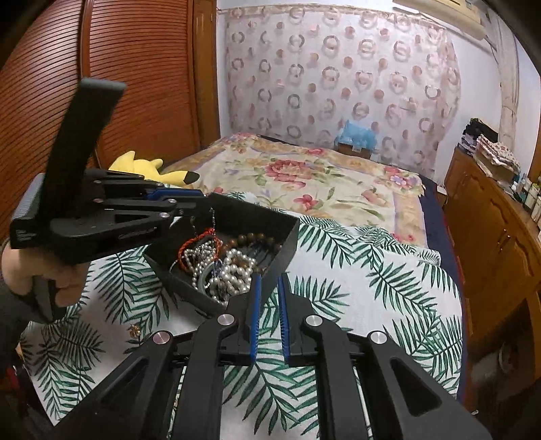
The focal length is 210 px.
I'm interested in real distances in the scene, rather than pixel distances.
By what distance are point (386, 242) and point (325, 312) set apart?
0.353 m

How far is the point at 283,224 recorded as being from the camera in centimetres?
24.2

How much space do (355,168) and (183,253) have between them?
1.130 metres

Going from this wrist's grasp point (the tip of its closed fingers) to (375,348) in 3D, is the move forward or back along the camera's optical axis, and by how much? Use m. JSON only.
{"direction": "back", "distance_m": 0.070}

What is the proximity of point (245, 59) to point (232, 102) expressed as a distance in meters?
0.524

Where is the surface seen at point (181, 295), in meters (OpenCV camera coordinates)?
(-0.099, 0.076, 0.211)

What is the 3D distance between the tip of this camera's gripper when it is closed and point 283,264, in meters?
0.096

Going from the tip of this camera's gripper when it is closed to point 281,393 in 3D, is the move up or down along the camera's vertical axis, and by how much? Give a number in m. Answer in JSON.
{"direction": "down", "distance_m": 0.110}

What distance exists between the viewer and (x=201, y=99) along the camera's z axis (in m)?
1.166

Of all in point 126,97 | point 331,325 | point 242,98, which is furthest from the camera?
point 242,98

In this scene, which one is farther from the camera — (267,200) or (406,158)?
(406,158)

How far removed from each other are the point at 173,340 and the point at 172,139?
1.303 metres

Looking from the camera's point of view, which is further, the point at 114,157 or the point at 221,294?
the point at 114,157

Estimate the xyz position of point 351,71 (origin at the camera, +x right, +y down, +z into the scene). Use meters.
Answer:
(0.726, -1.381, 1.344)

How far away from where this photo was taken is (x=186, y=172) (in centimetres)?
76.4

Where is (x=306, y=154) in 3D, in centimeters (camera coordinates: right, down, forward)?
(23.1, -46.4, 123.9)

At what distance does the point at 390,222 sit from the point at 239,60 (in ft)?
6.825

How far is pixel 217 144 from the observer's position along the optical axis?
1314 millimetres

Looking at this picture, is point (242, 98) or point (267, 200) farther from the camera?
point (242, 98)

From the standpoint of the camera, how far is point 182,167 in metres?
0.978

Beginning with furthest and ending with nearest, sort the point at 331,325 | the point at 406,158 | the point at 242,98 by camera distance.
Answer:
the point at 242,98 → the point at 406,158 → the point at 331,325

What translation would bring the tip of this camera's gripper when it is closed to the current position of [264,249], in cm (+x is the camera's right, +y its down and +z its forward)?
(-0.8, -1.0, 13.9)

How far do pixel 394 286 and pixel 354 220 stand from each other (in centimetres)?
58.0

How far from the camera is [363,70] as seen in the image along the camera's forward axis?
4.237 feet

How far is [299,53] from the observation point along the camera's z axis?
4.592 ft

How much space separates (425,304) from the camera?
19.5 centimetres

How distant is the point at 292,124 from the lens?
1.899 m
